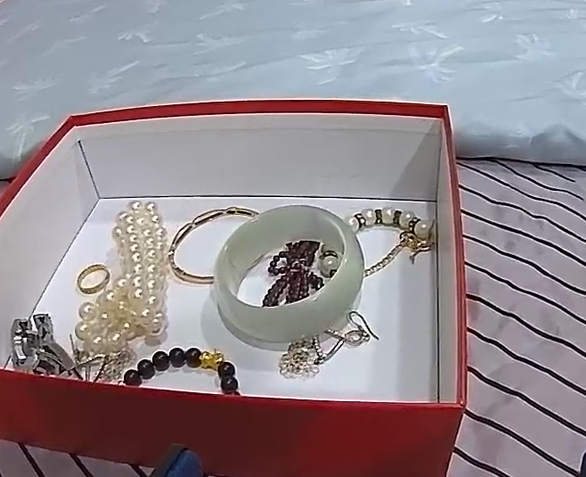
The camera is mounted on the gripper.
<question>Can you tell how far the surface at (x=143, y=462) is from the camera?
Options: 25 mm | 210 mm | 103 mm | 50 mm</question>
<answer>210 mm</answer>
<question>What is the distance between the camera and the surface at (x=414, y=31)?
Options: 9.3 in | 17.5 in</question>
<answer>17.5 in</answer>
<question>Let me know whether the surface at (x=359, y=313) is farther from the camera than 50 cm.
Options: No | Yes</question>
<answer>No</answer>
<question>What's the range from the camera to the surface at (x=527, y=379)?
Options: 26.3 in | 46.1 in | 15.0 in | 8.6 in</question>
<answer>8.6 in</answer>
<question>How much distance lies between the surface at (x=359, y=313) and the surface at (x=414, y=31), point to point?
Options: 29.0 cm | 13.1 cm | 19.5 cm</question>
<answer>29.0 cm</answer>
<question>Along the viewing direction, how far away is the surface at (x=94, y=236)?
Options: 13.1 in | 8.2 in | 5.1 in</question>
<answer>13.1 in</answer>
